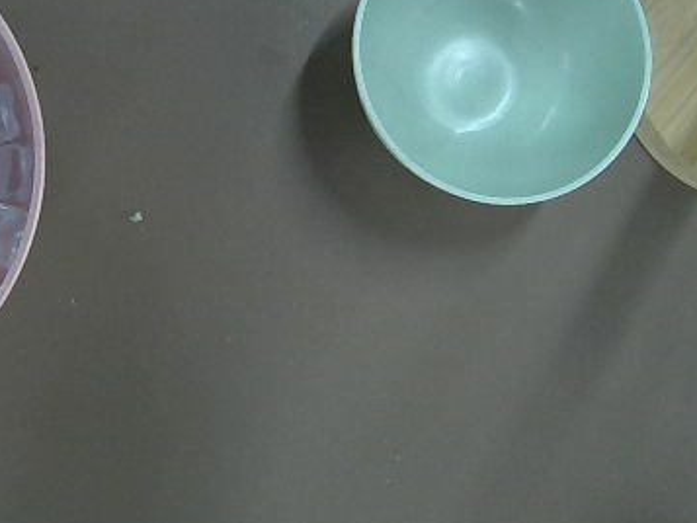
Distance of point x=202, y=178 from the lens? Give it in mm. Number only. Answer: 429
Quick one: depth of point x=315, y=172? Give it in mm. Number only. Answer: 438
So how far away from us is point x=163, y=94 in this picture? Give it in mm. Number only. Answer: 426
Depth of point x=418, y=301 from the viewer? Give it in mm. Number only. Answer: 446
Let me know the depth of point x=299, y=205. Give it in mm. Number only. Answer: 436
Point x=313, y=184 — depth? Give it in mm. Number only. Answer: 437
